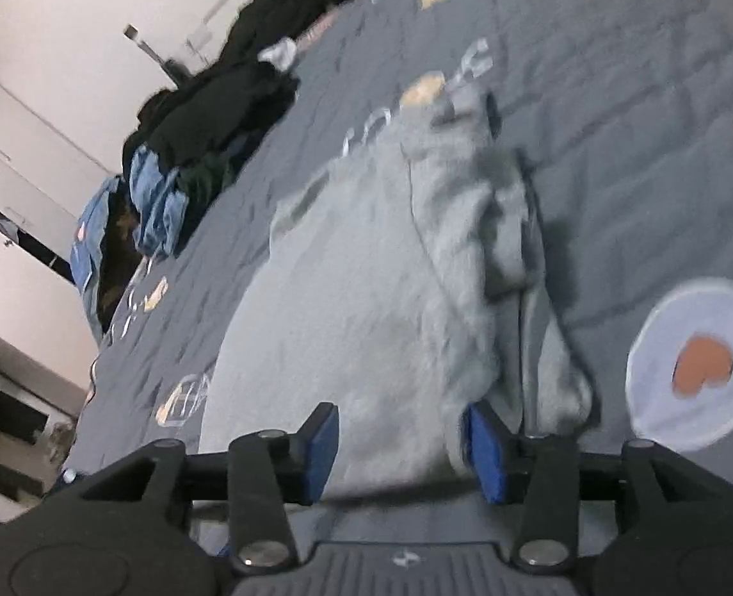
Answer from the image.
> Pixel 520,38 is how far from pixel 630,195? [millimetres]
Around 243 mm.
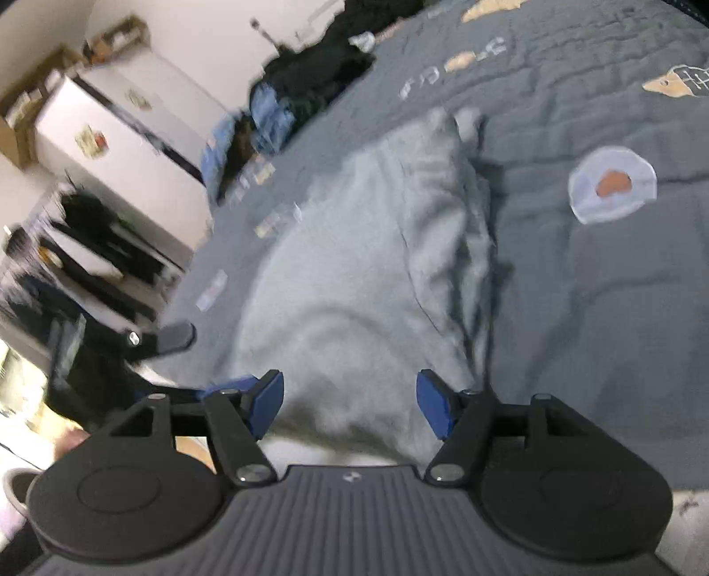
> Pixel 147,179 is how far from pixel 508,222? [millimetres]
Around 1992 mm.
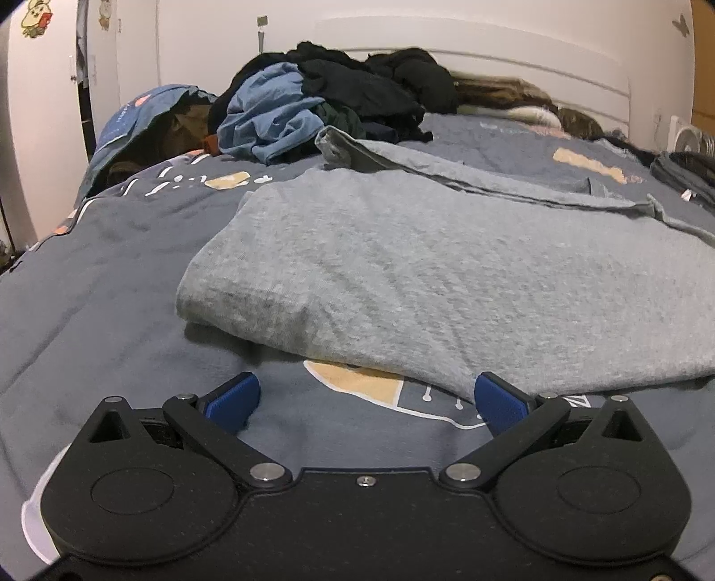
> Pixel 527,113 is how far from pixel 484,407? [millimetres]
Around 1365 mm.
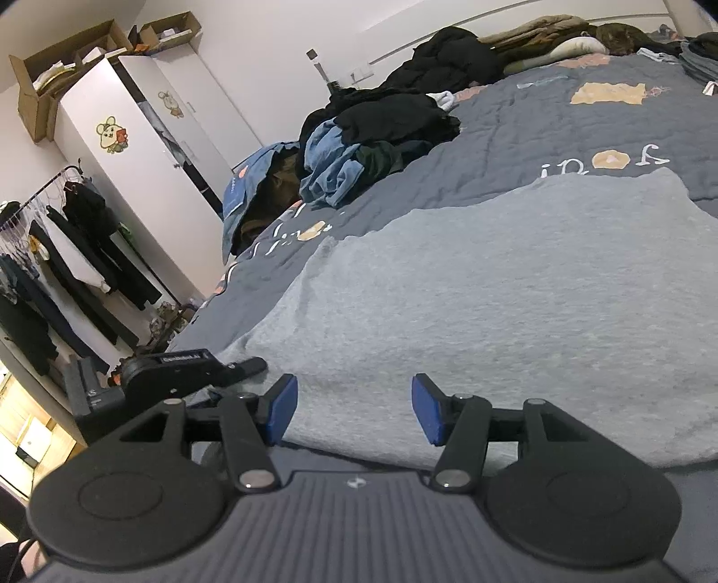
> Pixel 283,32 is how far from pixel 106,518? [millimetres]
Around 2297 mm.
